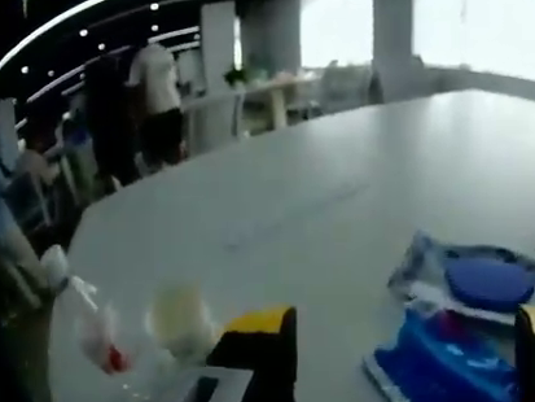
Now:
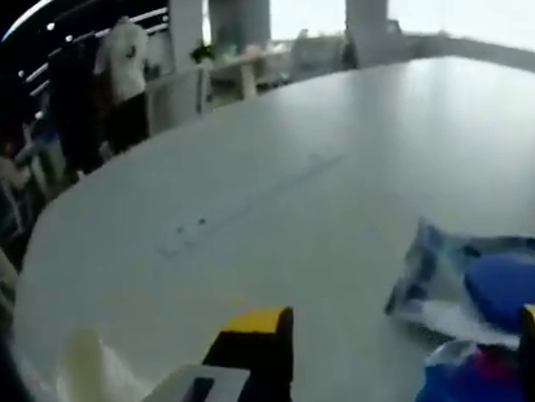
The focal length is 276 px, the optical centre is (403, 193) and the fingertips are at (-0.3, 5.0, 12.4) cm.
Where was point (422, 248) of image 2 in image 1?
[415, 250]
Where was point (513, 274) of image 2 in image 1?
[483, 272]
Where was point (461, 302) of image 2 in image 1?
[441, 286]
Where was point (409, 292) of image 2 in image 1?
[404, 275]
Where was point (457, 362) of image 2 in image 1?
[429, 314]
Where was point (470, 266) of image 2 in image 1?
[450, 264]
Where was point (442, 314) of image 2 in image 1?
[424, 289]
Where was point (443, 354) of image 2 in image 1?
[417, 305]
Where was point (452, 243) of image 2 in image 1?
[439, 248]
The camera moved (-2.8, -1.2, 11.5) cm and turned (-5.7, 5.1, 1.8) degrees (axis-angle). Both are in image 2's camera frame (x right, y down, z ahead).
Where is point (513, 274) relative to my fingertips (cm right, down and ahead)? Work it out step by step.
Match in image 1: (483, 272)
Lens distortion: too large to triangulate
Estimated depth ≈ 20.7 cm
Right of the camera ≈ 9.0 cm
Down from the camera ≈ 6.6 cm
Offset = (right, down, depth) − fingertips = (9.0, 6.6, 20.7) − (-0.3, 5.0, 12.4) = (9.3, 1.6, 8.3) cm
Between the fingers? no
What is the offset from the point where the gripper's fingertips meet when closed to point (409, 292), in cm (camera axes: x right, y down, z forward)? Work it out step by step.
Match in image 1: (404, 275)
Lens distortion: small
Corrected for the turn = (404, 275) rotated by (5.7, -5.1, -1.8) degrees = (382, 246)
Parallax in y = 246 − 292 = -46 px
Pixels from centre = 246 − 193 = 53 px
Depth = (focal length × move down − pixels from centre × move ahead) ÷ parallax = (276 × (-1.2) − 53 × 11.5) ÷ (-46) = (-331.2 − 609.5) ÷ (-46) = -940.7 ÷ (-46) = 20.4 cm
Right of the camera ≈ 0.5 cm
Down from the camera ≈ 7.7 cm
Offset = (right, down, depth) − fingertips = (0.5, 7.7, 20.4) − (-0.3, 5.0, 12.4) = (0.8, 2.7, 8.0) cm
Between the fingers? no
